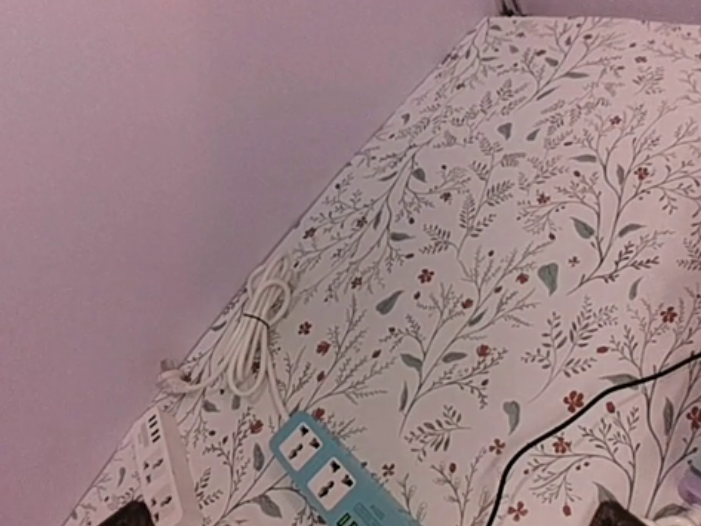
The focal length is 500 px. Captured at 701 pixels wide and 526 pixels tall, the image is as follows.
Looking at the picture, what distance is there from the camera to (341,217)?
62.5 centimetres

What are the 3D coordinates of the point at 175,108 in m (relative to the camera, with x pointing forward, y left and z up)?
(0.520, 0.193, 0.170)

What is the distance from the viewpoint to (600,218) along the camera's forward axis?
0.433 metres

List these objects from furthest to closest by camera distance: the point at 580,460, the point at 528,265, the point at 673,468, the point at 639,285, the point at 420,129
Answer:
1. the point at 420,129
2. the point at 528,265
3. the point at 639,285
4. the point at 580,460
5. the point at 673,468

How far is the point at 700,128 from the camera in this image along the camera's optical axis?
0.427m

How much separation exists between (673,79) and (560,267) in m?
0.299

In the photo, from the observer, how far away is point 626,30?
58.0 centimetres

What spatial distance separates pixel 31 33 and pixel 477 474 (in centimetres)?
56.6

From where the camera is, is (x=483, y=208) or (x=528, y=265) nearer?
(x=528, y=265)

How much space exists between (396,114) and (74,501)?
702 millimetres

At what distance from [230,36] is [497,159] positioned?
1.104 feet

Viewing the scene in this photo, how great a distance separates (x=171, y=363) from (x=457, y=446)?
1.230 ft

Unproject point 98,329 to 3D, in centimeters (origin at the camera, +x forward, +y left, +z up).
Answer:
(53.0, 29.0, -7.5)

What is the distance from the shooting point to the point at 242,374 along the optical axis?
0.526 metres

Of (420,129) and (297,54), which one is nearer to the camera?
(297,54)

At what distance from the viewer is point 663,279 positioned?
0.364 metres

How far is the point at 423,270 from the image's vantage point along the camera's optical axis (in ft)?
1.664

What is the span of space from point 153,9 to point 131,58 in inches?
2.31

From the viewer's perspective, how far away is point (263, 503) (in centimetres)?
43.0

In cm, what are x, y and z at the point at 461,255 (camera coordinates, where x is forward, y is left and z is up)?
(49.2, -11.0, 0.8)

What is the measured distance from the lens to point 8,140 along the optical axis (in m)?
0.414

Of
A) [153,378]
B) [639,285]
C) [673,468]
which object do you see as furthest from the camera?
[153,378]
